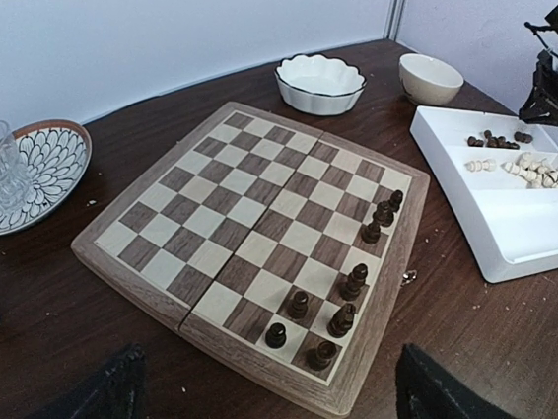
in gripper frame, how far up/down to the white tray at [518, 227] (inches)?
For the arm to point straight at the white tray at [518, 227], its up/down shift in gripper coordinates is 4 inches down.
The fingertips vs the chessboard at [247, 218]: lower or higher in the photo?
In the photo, the fingertips appear lower than the chessboard at [247, 218].
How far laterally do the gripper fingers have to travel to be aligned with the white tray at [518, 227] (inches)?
Best guess: 12 inches to the right.
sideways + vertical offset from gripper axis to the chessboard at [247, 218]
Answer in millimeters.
To center the chessboard at [247, 218] on the tool axis, the gripper moves 24 millimeters to the left and 64 millimeters down.
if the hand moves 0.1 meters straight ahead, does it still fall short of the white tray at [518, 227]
Yes
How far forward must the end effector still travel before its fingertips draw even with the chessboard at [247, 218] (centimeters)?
Around 21 centimeters forward.
